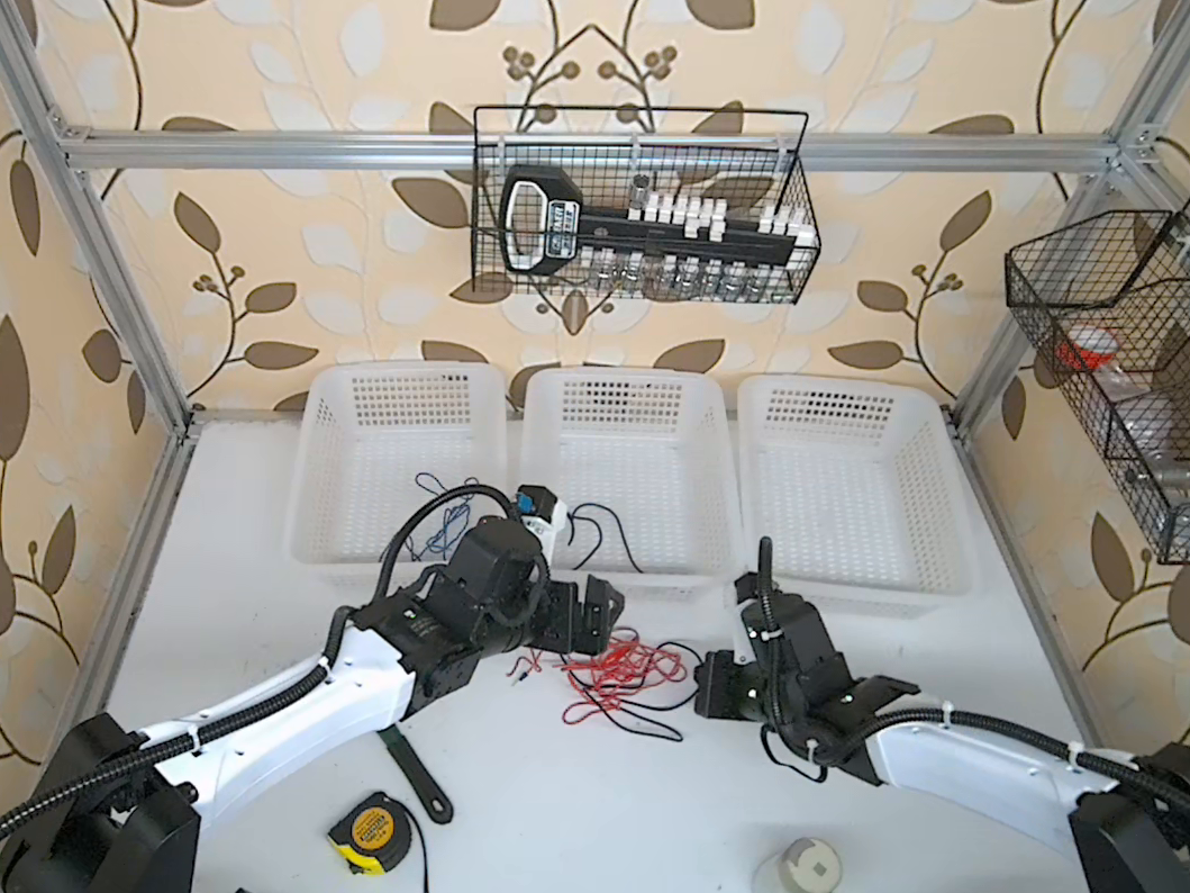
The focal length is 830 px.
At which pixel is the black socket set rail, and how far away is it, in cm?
(547, 224), 85.4 cm
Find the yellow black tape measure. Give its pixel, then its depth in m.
(378, 832), 0.819 m
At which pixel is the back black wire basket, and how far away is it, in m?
(569, 200), 0.832 m
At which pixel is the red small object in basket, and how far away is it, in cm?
(1093, 360), 82.7 cm
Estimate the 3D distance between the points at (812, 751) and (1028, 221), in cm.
75.1
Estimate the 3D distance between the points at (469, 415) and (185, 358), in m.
0.418
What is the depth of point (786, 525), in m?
1.090
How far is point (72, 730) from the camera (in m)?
0.455
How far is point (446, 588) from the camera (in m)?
0.643
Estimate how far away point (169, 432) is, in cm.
126.0
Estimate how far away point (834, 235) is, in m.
1.026
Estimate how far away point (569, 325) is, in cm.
113.6
